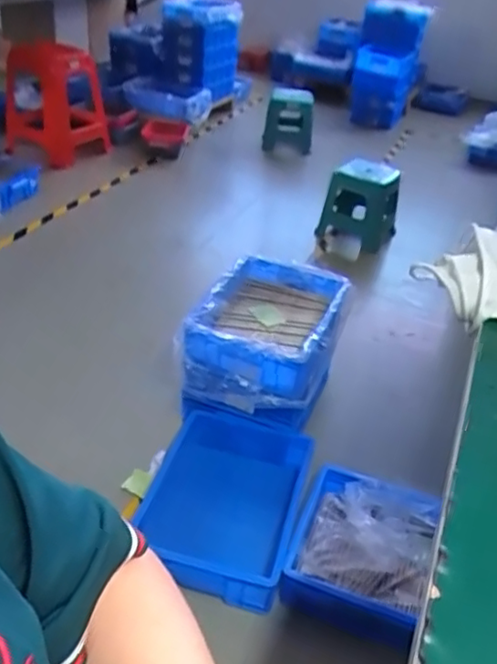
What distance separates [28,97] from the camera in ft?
7.081

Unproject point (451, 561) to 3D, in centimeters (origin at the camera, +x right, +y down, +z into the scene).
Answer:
(14.9, 16.8, 44.6)

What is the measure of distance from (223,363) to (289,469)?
0.289 meters

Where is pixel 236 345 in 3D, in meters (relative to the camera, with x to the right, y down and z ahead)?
(-0.025, 0.029, 1.295)

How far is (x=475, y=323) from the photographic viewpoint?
0.709m

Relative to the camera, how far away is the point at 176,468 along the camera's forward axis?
1.468m

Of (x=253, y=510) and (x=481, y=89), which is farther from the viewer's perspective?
(x=481, y=89)

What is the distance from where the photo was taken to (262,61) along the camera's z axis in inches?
107.21

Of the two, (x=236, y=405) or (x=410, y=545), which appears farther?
(x=236, y=405)

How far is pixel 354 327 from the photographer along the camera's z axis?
1.908 metres

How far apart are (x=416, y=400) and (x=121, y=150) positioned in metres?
1.298

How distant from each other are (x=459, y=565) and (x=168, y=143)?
1.956m

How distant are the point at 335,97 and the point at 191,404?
1.505 meters

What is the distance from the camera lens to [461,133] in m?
2.444

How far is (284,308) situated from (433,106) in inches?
66.44

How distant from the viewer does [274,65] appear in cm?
260.2

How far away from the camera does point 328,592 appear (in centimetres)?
112.1

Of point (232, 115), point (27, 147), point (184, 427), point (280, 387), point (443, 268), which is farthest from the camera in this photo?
point (232, 115)

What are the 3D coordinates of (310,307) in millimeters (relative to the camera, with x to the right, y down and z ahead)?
(152, -60, 1507)

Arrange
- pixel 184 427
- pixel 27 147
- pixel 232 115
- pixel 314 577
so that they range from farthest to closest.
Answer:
pixel 232 115 > pixel 27 147 > pixel 184 427 > pixel 314 577

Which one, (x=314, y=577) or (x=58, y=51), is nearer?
(x=314, y=577)

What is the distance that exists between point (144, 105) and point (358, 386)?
1217mm

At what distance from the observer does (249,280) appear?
1553 millimetres
